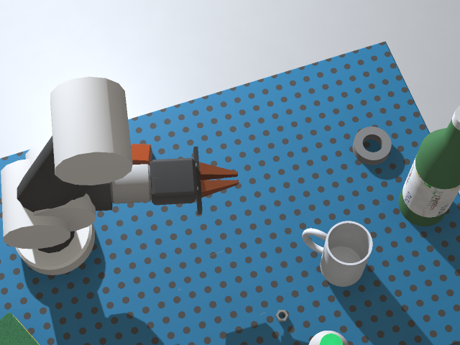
The mug seen at (345,249) lies at roughly 1.31 m from the camera.
The depth of point (131,200) is 1.19 m.
The distance of the mug seen at (345,249) from the block seen at (141,154) is about 0.35 m.
